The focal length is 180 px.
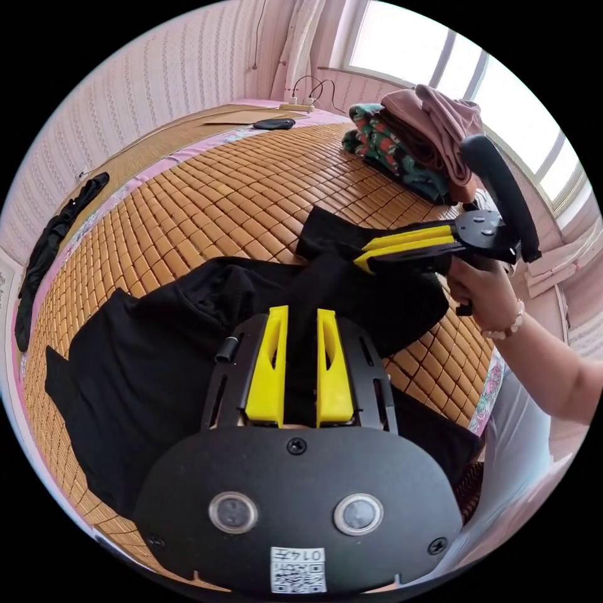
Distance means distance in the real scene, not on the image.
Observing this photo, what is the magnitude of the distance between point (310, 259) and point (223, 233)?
13.0 cm

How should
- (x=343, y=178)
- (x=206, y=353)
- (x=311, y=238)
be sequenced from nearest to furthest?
(x=206, y=353) < (x=311, y=238) < (x=343, y=178)

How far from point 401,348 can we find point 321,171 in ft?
1.21

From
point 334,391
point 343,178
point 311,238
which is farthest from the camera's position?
point 343,178

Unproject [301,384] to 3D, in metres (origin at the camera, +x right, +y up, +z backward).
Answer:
(-0.003, -0.075, -0.164)

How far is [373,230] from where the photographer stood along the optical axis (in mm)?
256

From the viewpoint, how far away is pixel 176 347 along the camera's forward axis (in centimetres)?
16.2

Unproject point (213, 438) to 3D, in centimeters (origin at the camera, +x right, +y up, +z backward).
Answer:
(-3.0, -4.4, -4.5)

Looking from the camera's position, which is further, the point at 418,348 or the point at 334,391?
the point at 418,348

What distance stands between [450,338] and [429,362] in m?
0.06

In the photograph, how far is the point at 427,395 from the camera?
6.94 inches

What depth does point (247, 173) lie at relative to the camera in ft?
0.93

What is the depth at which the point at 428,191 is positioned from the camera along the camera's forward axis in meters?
0.32

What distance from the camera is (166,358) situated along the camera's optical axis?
15.6cm

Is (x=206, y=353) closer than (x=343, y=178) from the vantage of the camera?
Yes

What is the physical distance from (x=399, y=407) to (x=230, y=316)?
212 mm

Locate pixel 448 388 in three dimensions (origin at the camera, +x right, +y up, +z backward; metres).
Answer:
(0.200, -0.111, -0.181)

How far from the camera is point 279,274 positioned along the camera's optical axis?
0.21 meters

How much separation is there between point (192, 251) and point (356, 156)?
1.589 ft

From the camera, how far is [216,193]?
0.25 m

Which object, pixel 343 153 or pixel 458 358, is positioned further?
pixel 343 153

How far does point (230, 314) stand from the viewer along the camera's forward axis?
0.17m

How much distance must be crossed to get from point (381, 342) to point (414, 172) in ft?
1.31
